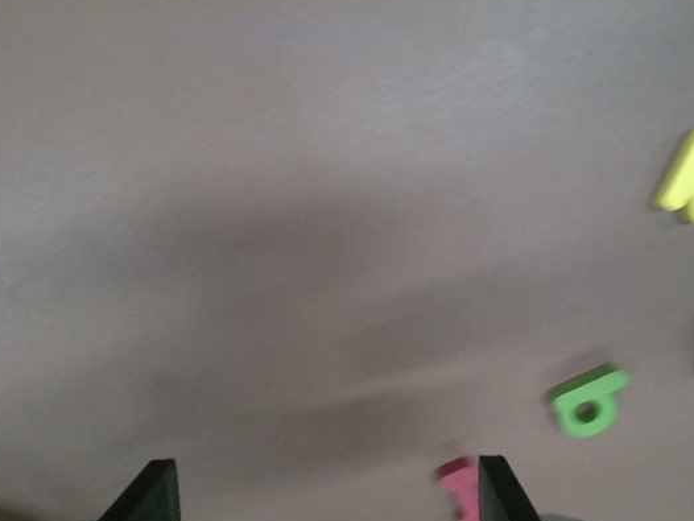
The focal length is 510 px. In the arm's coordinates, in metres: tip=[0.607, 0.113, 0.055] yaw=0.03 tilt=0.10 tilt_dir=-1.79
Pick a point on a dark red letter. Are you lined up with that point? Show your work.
Dark red letter: pixel (462, 487)
Where the gripper would land: (340, 386)
Gap right in the picture ≈ 0.055 m
Gap up in the picture ≈ -0.049 m
Picture right, in the arm's axes = (cos(yaw), sin(yaw)) = (cos(0.03), sin(0.03)) = (1.000, 0.030)
Picture up, in the arm's axes = (-sin(yaw), cos(yaw)) = (-0.030, 1.000)
Move = gap right × picture right + gap up × picture up = 0.055 × (1.000, 0.030) + (-0.049) × (-0.030, 1.000) = (0.056, -0.047) m
New position = tip + move = (0.607, 0.113) + (0.056, -0.047) = (0.663, 0.066) m
Distance to move = √(0.056² + (-0.047)²) = 0.073 m
Lined up (within 0.02 m)? 0.073 ≥ 0.02, so no
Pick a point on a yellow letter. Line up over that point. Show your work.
Yellow letter: pixel (693, 173)
Where the gripper would land: (340, 386)
Gap right in the picture ≈ 0.141 m
Gap up in the picture ≈ 0.090 m
Picture right, in the arm's axes = (cos(yaw), sin(yaw)) = (cos(0.03), sin(0.03)) = (1.000, 0.030)
Picture up, in the arm's axes = (-sin(yaw), cos(yaw)) = (-0.030, 1.000)
Move = gap right × picture right + gap up × picture up = 0.141 × (1.000, 0.030) + 0.090 × (-0.030, 1.000) = (0.138, 0.094) m
New position = tip + move = (0.607, 0.113) + (0.138, 0.094) = (0.745, 0.207) m
Distance to move = √(0.138² + 0.094²) = 0.167 m
Lined up before the move (within 0.02 m)? 0.167 ≥ 0.02, so no
